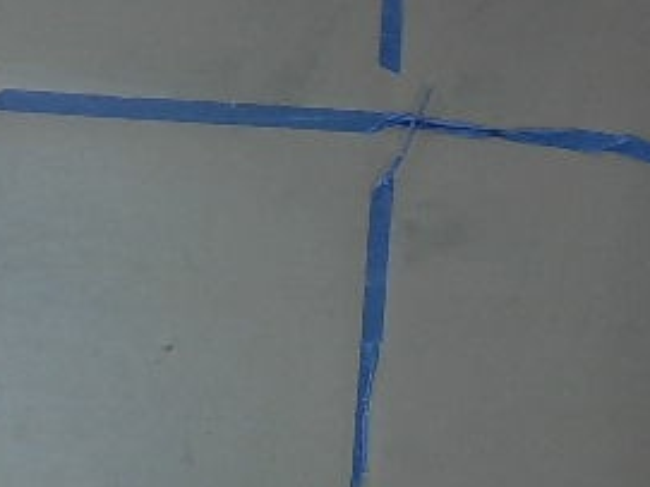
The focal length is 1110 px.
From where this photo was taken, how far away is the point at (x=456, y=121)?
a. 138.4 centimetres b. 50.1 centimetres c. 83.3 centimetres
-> b
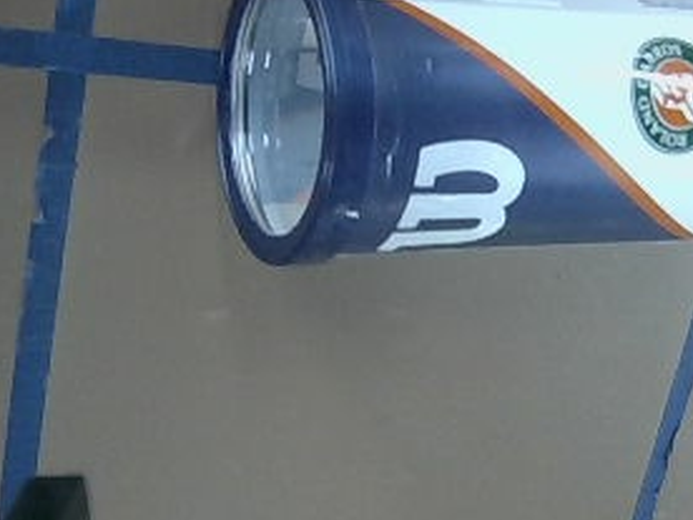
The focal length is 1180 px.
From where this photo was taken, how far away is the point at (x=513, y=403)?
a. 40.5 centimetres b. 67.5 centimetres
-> a
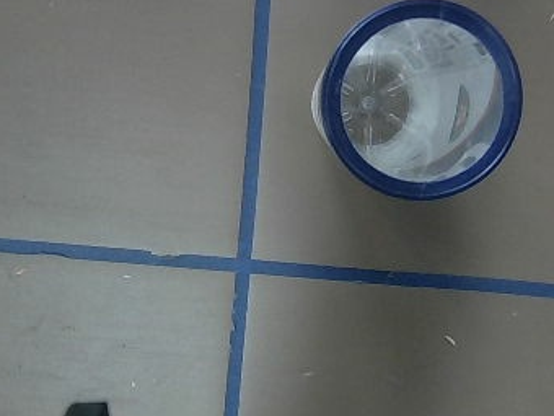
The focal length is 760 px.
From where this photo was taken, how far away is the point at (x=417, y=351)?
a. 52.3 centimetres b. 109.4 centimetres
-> a
